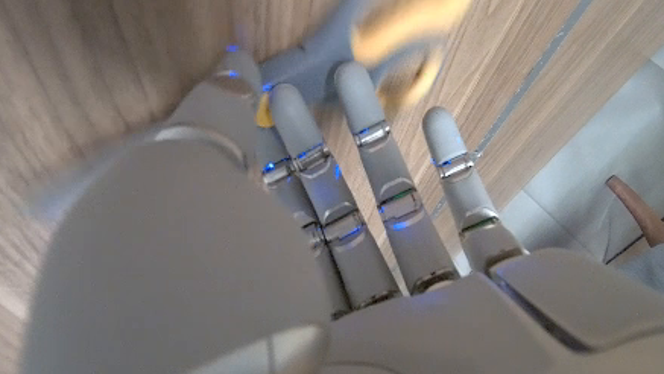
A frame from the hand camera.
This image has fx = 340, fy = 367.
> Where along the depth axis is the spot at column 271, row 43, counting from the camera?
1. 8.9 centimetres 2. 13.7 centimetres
2
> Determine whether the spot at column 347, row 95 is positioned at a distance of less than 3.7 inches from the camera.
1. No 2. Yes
1
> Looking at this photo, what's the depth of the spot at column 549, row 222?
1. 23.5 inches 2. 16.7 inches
1
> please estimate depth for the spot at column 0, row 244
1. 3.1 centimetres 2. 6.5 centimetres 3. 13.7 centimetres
3
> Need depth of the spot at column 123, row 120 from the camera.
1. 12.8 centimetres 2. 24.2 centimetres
1
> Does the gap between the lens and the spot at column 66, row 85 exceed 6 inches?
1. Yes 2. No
2
